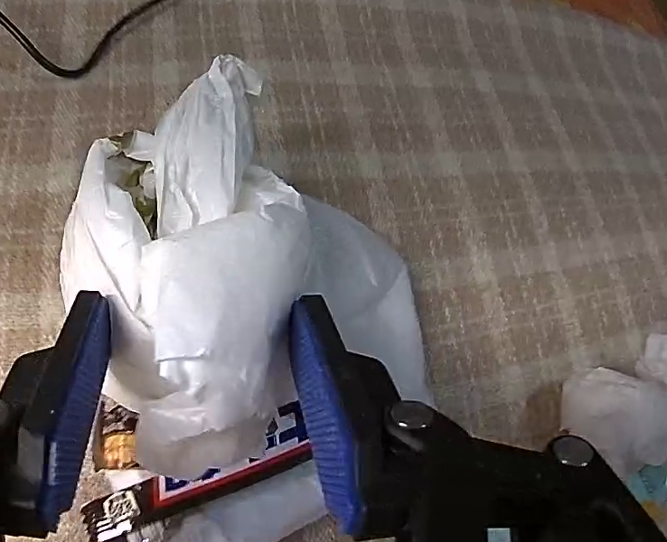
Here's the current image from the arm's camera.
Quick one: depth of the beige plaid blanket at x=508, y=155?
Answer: About 24.8 cm.
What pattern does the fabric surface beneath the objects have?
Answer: A plaid pattern
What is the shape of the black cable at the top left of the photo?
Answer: The black cable is long and thin, and it bends in a curve.
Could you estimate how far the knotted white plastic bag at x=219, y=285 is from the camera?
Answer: About 11.0 cm.
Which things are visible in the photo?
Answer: The photo shows white plastic bags, wrappers, a black cable, a plaid fabric surface and a gripper with black and blue jaws.
